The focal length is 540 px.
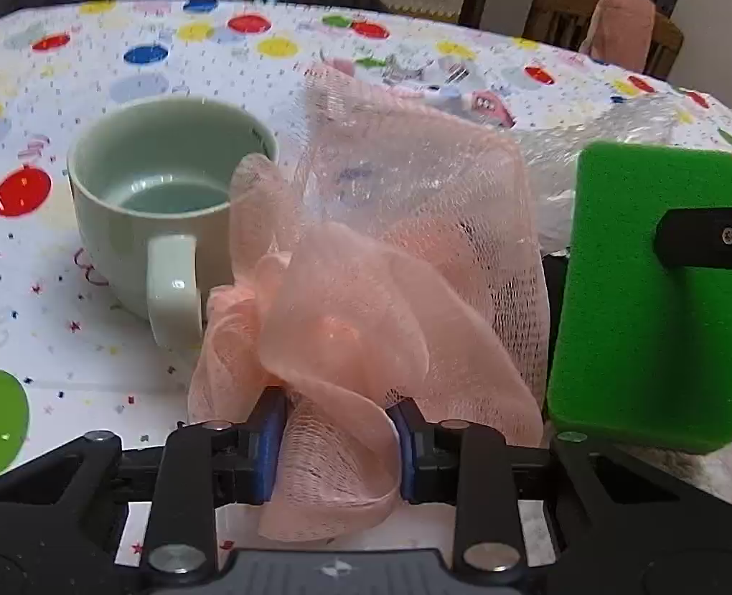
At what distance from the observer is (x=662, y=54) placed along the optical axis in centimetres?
104.3

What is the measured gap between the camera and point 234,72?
395mm

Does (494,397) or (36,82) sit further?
(36,82)

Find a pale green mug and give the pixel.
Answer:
(157,209)

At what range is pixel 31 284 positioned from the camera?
225 millimetres

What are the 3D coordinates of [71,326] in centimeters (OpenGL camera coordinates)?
(-13.2, -1.4, -21.6)

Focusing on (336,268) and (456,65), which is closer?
(336,268)

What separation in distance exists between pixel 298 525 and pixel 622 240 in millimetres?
143

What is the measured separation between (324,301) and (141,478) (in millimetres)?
62

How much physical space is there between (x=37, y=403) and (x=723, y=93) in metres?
1.280

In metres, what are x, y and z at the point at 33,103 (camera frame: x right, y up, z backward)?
(-0.245, 0.142, -0.324)

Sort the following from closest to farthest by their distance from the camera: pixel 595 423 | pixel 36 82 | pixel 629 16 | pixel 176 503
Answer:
pixel 176 503 < pixel 595 423 < pixel 36 82 < pixel 629 16

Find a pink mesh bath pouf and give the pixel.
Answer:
(369, 296)

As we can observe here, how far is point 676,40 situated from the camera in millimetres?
1002

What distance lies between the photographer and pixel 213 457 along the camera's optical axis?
0.309ft

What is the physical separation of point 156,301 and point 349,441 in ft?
0.259

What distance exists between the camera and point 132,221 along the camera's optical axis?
16.9 cm

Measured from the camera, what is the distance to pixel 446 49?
1.683 ft

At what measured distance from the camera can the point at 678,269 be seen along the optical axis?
16.6 cm
